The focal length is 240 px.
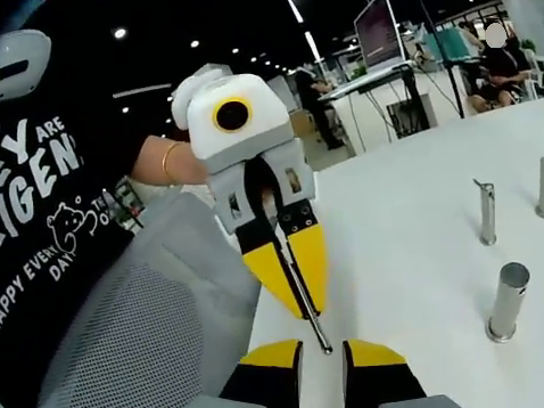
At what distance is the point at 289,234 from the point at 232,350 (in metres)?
0.213

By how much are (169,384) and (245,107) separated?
0.911 feet

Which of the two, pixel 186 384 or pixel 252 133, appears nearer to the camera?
pixel 252 133

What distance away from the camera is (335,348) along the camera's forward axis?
0.174 meters

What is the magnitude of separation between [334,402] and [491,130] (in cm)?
55.4

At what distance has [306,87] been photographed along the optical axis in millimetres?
3283

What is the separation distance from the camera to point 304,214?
14.4cm

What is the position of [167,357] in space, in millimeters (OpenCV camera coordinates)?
(-126, 165, 214)

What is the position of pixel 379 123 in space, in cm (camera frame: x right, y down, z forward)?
(87.2, -70.2, 181.2)

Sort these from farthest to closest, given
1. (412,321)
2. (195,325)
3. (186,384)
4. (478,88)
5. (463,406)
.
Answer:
(478,88) → (195,325) → (186,384) → (412,321) → (463,406)

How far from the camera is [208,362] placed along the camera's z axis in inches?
9.26

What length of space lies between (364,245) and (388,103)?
188.5 centimetres

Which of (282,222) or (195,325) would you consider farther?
(195,325)

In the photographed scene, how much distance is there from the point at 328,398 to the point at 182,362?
17.3 centimetres

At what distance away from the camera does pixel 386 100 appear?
1.705m

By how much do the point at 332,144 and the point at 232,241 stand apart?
3775mm

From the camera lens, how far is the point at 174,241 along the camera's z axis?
0.325 m

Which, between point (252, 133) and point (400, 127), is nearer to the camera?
point (252, 133)

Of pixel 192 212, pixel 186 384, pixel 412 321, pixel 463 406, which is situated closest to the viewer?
pixel 463 406

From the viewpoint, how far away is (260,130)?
170mm

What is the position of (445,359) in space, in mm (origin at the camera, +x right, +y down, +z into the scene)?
(118, 107, 109)

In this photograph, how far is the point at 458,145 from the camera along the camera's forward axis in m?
0.354

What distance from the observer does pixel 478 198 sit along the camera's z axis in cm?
21.7
